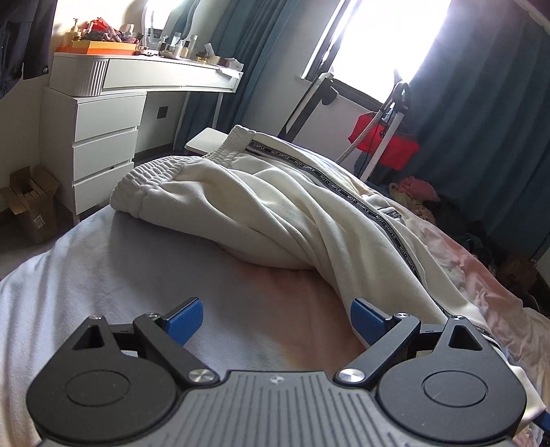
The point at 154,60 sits 79.7 centimetres from the camera.
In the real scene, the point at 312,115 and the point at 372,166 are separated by 75.9 centimetres, point to point.
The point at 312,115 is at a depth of 164.2 centimetres.
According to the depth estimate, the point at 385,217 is 34.9 centimetres from the camera.
